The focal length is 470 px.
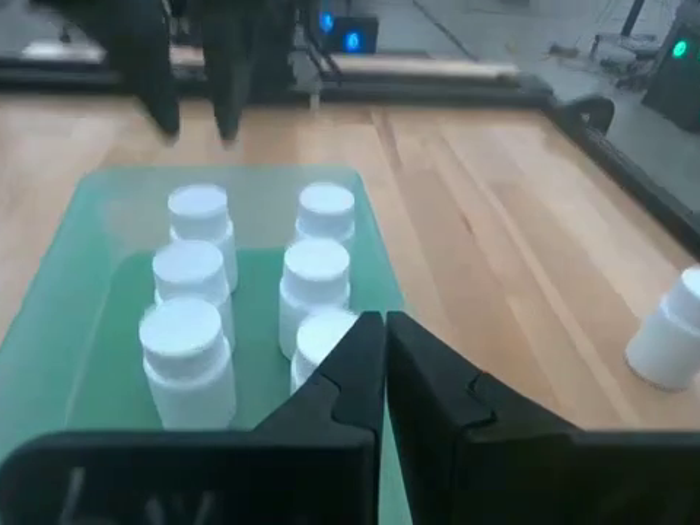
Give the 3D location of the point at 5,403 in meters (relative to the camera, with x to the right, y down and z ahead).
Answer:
(-0.145, 0.059, 0.195)

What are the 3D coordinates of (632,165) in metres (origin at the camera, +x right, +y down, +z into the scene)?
(0.296, -0.102, 0.500)

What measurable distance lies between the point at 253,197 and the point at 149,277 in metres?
0.092

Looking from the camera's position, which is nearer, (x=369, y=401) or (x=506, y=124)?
(x=369, y=401)

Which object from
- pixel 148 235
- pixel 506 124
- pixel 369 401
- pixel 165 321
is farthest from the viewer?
pixel 506 124

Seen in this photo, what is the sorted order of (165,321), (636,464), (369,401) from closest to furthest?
(636,464) < (369,401) < (165,321)

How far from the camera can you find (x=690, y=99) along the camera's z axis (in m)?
3.071

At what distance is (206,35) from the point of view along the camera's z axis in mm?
191

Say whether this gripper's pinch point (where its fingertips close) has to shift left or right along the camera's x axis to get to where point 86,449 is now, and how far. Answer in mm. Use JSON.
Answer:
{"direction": "left", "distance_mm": 27}

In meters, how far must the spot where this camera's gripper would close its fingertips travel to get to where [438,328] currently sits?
0.219

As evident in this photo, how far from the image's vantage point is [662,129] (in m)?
3.057

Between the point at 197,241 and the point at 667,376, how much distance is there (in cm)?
29.2

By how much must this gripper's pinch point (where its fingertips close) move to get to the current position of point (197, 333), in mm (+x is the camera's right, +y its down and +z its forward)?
(-76, 13, 99)

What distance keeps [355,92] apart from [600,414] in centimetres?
46.1

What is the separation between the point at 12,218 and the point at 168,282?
0.227 meters

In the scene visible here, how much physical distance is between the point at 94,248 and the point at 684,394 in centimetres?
38.4

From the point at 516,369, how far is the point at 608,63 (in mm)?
4271

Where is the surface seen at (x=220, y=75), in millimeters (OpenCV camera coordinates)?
(-56, -81, 203)

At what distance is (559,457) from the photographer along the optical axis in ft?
0.136

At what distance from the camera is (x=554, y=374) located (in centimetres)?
30.0

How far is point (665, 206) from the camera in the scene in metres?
0.447

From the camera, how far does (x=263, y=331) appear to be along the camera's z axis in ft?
0.993

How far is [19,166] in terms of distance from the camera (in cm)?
42.3

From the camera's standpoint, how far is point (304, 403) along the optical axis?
0.065 meters

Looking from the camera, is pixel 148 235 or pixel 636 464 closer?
pixel 636 464

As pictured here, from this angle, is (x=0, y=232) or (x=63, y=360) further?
(x=0, y=232)

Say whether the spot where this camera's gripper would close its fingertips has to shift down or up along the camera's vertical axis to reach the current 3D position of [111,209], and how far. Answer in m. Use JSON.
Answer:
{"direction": "up", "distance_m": 0.054}
